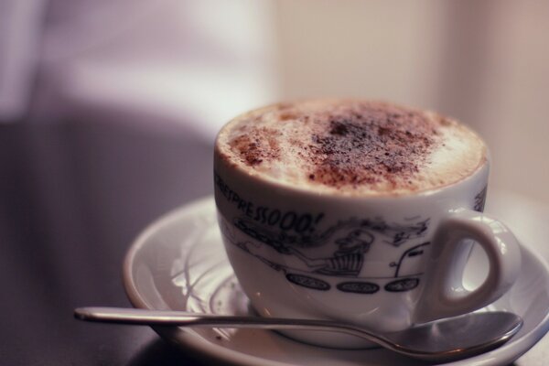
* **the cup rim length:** 86 mm
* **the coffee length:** 91 mm
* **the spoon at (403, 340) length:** 141 mm
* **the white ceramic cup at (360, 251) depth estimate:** 309 mm
